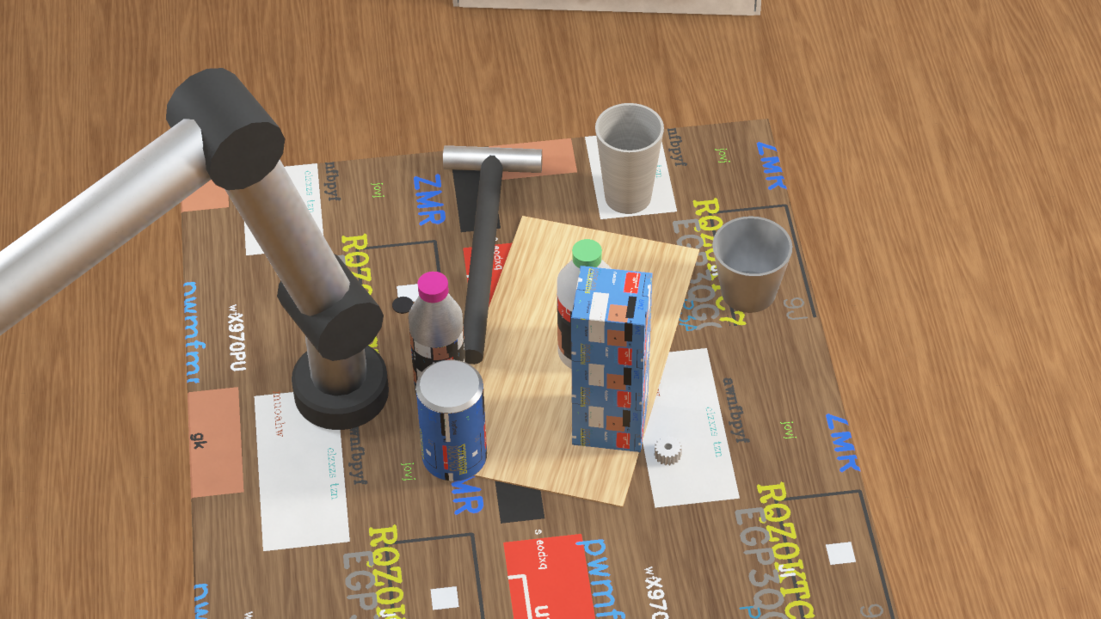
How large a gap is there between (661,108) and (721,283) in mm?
1395

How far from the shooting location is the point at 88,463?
3399 mm

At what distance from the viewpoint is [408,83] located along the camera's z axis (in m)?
3.89

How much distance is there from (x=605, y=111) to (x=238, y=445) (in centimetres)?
54.0

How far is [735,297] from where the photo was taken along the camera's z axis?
248.1cm

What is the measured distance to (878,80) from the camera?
3.89m

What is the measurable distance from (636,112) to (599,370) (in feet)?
1.26

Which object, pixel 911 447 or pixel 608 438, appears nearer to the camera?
pixel 608 438

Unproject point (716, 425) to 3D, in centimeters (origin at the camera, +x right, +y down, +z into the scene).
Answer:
(17.0, 12.0, 240.5)

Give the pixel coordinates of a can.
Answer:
(452,419)

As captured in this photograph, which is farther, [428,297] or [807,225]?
[807,225]

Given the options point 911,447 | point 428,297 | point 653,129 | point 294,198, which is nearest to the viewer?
point 294,198

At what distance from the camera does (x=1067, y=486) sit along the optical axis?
3.35 metres

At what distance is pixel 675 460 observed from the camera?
237.3cm

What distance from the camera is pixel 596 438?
7.784 ft

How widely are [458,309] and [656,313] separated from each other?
0.854 ft

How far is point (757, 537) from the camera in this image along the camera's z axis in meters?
2.32

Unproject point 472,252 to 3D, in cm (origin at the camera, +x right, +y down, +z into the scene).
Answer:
(-8.4, -6.2, 253.1)
